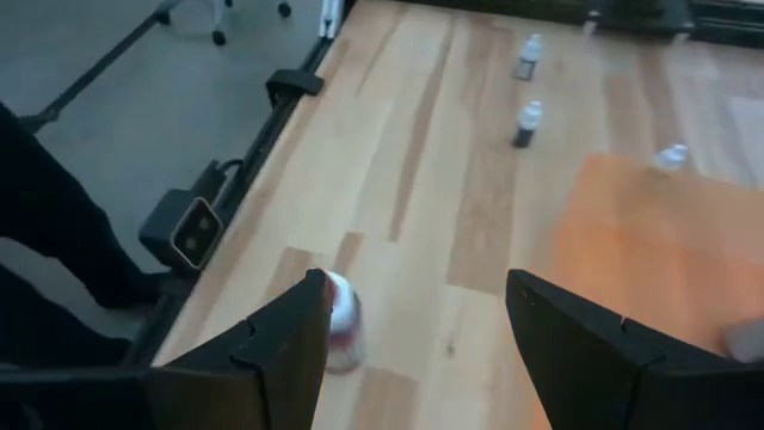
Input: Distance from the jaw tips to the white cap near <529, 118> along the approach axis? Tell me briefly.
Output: Around 26.5 cm forward.
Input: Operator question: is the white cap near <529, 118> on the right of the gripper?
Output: yes
